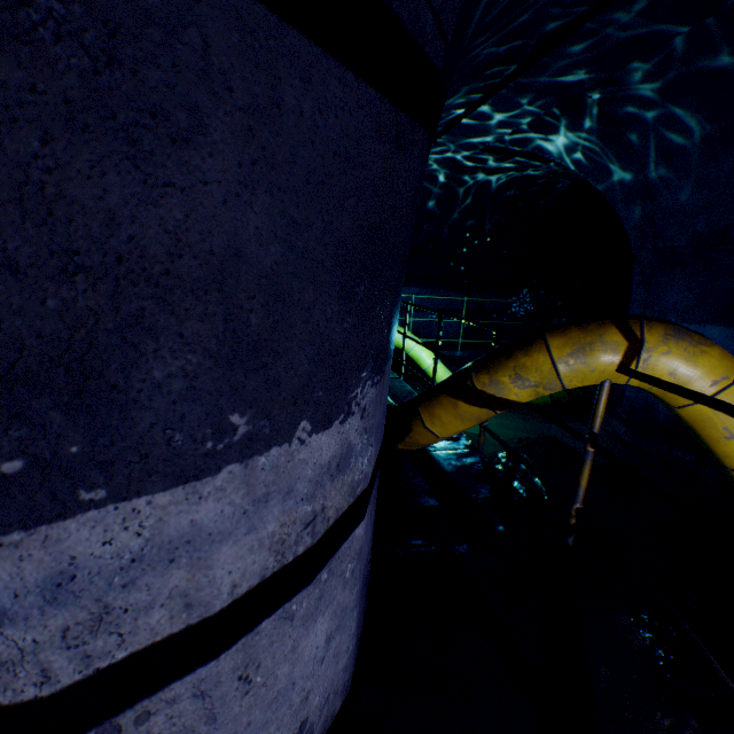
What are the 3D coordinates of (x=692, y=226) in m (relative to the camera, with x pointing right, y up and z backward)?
(4.02, 1.74, -4.54)

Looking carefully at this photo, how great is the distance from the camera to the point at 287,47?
57 cm

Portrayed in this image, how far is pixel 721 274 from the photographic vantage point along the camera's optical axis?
434 cm

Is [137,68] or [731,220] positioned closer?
[137,68]

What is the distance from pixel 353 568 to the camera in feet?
4.27

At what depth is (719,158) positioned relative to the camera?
13.0 feet

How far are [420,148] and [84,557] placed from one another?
1.19 m

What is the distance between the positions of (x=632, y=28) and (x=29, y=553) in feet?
15.7

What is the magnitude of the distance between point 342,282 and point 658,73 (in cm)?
493

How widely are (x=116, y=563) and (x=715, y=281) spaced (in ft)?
20.1

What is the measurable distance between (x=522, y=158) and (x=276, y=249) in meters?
7.33

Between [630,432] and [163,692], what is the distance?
6356mm

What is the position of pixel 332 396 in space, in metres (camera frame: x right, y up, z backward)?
(-0.09, -0.07, -0.92)

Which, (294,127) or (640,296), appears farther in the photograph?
(640,296)

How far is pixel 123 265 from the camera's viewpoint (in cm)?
51

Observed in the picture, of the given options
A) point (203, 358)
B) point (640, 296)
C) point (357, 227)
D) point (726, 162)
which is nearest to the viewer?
point (203, 358)

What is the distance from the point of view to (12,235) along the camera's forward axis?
1.43 feet

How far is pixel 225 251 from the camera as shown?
59cm

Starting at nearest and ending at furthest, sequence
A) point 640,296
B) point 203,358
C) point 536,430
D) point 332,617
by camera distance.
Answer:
point 203,358, point 332,617, point 640,296, point 536,430

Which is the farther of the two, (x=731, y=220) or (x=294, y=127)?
(x=731, y=220)

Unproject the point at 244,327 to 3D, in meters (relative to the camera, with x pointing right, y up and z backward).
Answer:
(-0.22, 0.07, -0.66)

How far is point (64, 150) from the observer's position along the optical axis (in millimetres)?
440

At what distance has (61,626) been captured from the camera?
1.95 ft
